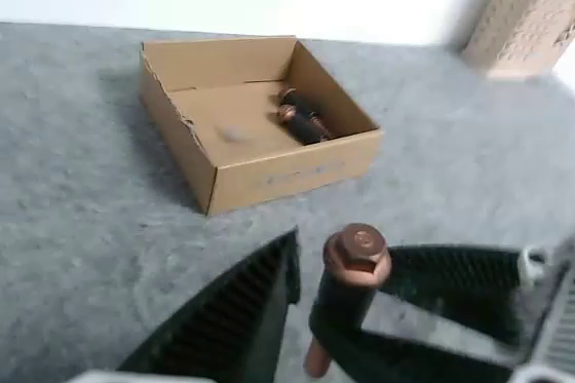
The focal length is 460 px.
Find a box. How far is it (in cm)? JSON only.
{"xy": [292, 177], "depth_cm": 35.2}
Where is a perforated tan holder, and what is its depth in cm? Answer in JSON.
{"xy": [540, 9], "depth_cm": 59.7}
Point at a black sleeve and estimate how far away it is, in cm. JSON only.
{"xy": [339, 309], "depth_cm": 12.4}
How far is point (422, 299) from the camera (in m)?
0.165
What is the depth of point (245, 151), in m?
0.394
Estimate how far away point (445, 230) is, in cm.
40.0
